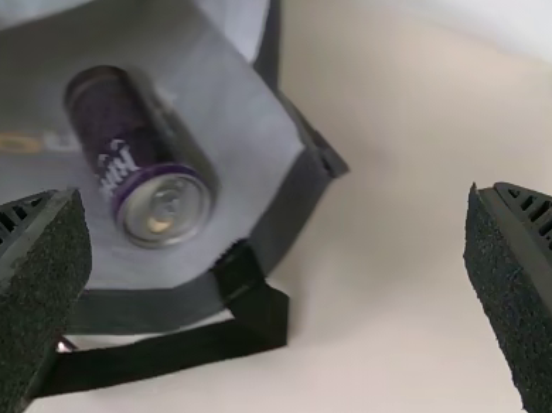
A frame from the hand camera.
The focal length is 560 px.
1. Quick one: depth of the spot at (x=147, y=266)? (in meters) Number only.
0.32
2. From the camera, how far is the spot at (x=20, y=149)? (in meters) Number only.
0.42
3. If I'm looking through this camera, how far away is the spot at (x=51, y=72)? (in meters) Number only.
0.48
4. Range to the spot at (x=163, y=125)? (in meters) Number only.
0.36
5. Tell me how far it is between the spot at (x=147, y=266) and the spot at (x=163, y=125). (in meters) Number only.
0.09
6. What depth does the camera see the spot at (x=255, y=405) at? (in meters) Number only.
0.34
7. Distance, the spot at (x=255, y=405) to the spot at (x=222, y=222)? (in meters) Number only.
0.11
